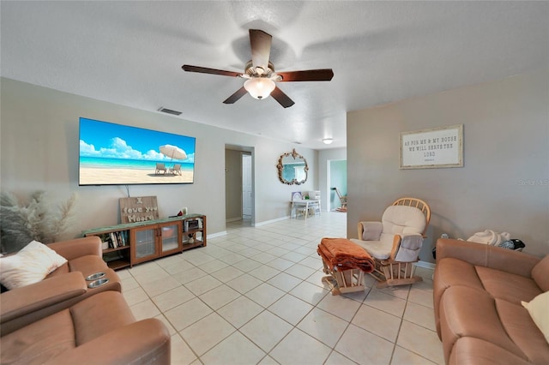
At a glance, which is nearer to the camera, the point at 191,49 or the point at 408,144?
the point at 191,49

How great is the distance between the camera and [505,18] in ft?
4.46

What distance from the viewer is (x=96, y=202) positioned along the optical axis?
2740 millimetres

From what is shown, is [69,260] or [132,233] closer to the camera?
[69,260]

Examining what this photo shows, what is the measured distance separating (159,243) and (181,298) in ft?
4.37

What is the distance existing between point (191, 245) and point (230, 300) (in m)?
1.83

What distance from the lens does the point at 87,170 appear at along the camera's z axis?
8.42 feet

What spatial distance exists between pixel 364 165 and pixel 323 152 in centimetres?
429

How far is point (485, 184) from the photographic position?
2.31 m

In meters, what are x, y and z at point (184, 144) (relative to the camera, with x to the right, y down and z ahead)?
(-1.63, -0.69, 3.49)

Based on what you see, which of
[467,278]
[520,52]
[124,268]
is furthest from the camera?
[124,268]

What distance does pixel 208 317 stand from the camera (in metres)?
1.74

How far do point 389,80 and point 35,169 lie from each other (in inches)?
170

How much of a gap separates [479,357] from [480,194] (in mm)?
2283

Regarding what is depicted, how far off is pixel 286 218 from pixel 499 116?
15.9 feet

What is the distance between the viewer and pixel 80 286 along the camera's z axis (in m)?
1.25

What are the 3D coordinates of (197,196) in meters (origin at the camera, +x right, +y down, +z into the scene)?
(-1.54, 0.28, 3.87)

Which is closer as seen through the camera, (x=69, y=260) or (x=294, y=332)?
(x=294, y=332)

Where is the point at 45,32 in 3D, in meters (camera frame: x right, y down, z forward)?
(-1.79, -1.17, 1.50)

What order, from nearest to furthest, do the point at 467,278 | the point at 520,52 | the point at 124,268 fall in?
1. the point at 467,278
2. the point at 520,52
3. the point at 124,268

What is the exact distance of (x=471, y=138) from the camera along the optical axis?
237 centimetres

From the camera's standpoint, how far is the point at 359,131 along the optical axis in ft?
10.5

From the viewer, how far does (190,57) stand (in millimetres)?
1816
